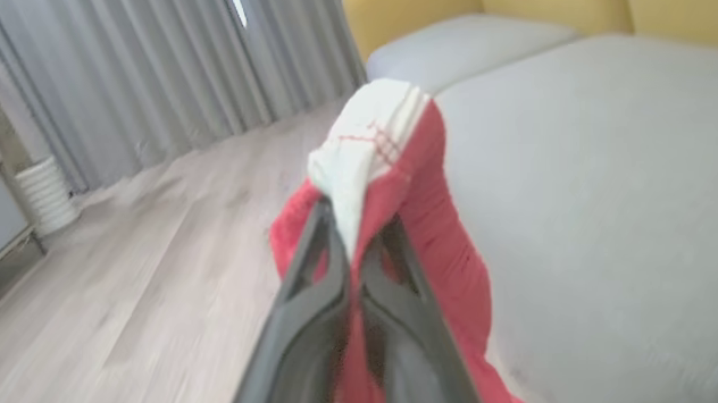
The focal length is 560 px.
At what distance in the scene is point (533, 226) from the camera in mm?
718

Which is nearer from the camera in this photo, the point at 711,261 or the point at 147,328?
the point at 711,261

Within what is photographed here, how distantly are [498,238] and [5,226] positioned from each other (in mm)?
2312

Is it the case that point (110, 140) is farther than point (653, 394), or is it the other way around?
point (110, 140)

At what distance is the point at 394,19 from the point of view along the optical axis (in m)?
2.53

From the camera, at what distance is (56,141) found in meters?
3.44

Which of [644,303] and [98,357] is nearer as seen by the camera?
[644,303]

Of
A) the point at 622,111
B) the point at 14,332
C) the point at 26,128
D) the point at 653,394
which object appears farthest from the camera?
the point at 26,128

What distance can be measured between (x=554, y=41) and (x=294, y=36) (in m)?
2.19

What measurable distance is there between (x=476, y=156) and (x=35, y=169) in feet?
8.28

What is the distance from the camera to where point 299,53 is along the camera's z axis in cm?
339.9

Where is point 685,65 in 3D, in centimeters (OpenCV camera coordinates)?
(57.0, -23.8, 95.6)

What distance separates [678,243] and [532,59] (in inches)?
34.29

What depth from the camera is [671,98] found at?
0.83 meters

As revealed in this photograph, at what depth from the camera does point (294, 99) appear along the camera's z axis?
3.48m

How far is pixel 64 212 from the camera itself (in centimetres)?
285.9

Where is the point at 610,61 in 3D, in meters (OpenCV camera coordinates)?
(0.504, -0.280, 1.100)

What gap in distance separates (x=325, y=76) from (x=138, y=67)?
115.1cm

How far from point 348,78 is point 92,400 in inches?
98.39

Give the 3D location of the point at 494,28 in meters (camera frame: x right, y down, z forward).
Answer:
(0.460, -0.585, 1.852)

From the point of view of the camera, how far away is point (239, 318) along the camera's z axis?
1.46 m

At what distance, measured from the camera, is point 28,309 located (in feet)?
6.63

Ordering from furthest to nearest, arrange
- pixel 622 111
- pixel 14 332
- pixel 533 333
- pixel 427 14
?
pixel 427 14 → pixel 14 332 → pixel 622 111 → pixel 533 333
